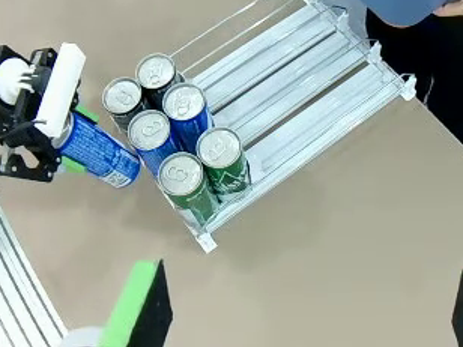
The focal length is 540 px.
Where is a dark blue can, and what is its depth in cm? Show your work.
Pixel: (185, 104)
Edge pixels: (171, 124), (208, 109)
Size in pixels = √((208 - 171)² + (124 - 109)²) = 40 px
Physical size ≈ 4.8 cm
Depth = focal length × physical size / size in pixels = 540 × 4.8 / 40 = 64.8 cm
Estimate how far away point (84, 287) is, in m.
0.673
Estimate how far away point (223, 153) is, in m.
0.605
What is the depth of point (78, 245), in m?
0.698
